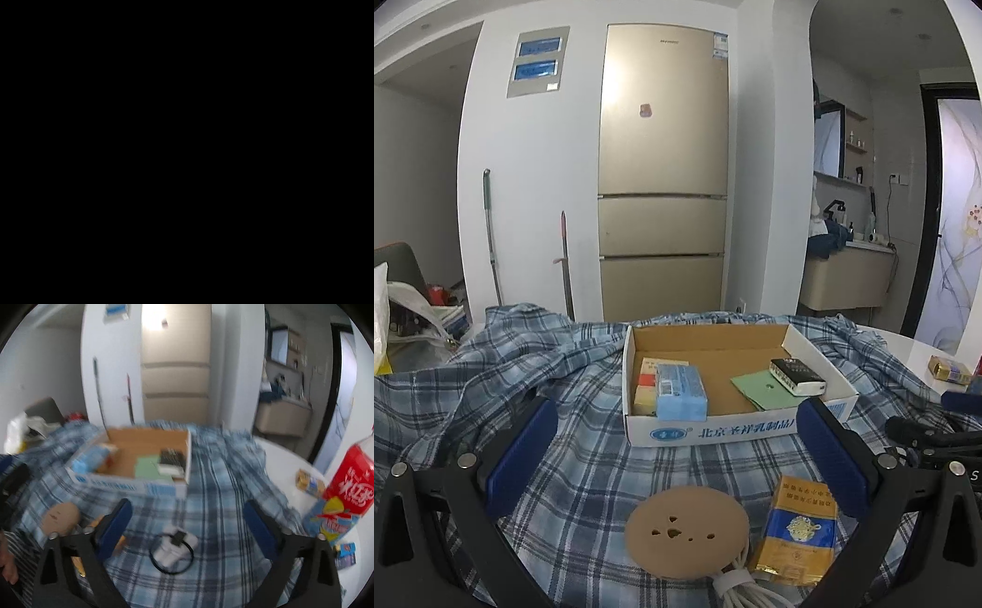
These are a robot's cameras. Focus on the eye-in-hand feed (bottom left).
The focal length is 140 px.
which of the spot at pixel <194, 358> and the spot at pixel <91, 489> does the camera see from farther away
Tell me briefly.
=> It's the spot at pixel <194, 358>.
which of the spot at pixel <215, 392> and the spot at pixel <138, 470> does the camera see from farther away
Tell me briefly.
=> It's the spot at pixel <215, 392>.
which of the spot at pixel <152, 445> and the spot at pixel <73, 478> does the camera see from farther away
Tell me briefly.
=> It's the spot at pixel <152, 445>.
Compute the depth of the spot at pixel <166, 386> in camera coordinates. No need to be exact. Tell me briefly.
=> I'd estimate 997 mm.
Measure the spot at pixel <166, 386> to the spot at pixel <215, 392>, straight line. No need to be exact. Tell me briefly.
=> They're about 759 mm apart.
